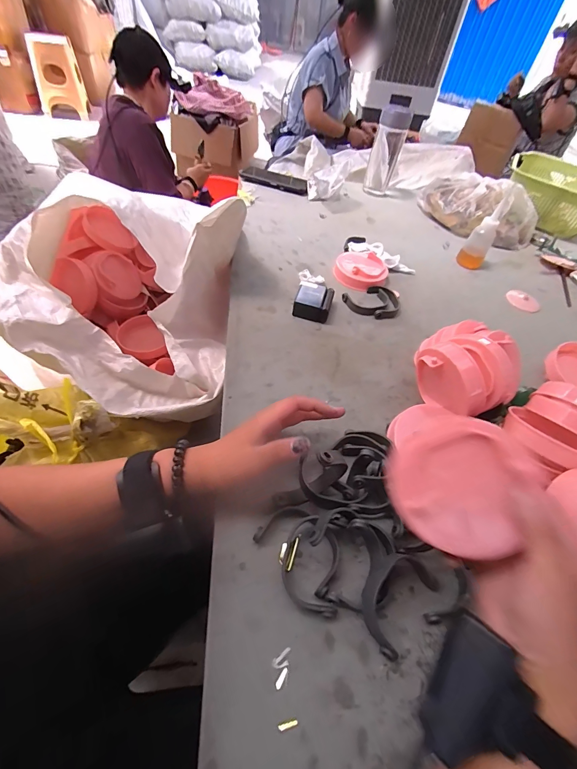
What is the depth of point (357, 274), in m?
0.598
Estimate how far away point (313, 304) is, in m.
0.521
